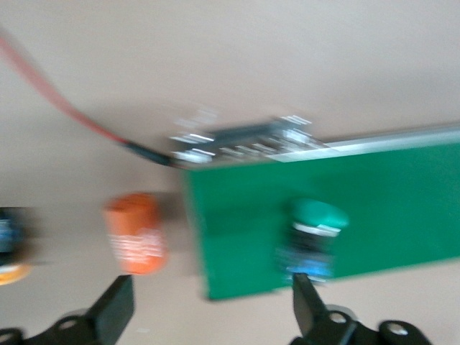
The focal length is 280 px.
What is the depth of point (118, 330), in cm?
13.1
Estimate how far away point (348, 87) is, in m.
0.299
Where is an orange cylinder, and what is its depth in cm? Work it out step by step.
Pixel: (131, 215)
Endpoints: (127, 194), (145, 273)
Size in the image = √((145 − 127)² + (273 − 194)²) = 81 px
Physical size ≈ 8.7 cm
Depth = focal length × physical size ÷ size in the image = 280 × 8.7 ÷ 81 = 30.1 cm
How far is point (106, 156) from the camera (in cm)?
29.5
